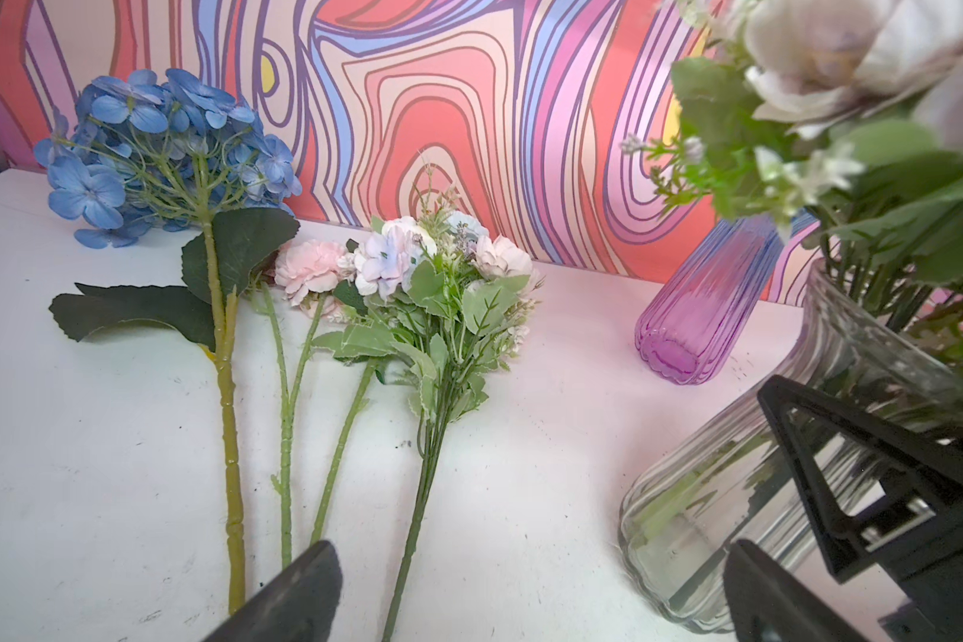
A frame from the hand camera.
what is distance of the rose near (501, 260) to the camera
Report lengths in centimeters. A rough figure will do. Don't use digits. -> Thirty-one centimetres
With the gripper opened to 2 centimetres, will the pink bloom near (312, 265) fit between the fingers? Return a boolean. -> False
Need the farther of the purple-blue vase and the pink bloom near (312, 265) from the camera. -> The purple-blue vase
